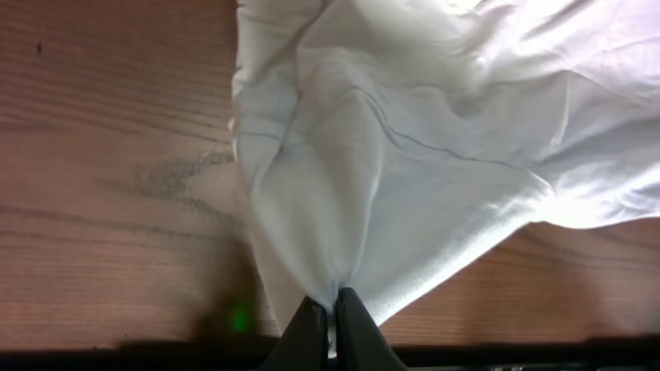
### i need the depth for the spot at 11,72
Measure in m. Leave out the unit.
0.199

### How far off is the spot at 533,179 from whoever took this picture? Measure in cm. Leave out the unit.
25.0

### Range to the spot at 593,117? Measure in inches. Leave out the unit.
10.4

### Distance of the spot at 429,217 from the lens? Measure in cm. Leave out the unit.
22.6

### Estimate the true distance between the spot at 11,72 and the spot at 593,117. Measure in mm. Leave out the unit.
406

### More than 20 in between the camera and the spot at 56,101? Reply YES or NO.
NO

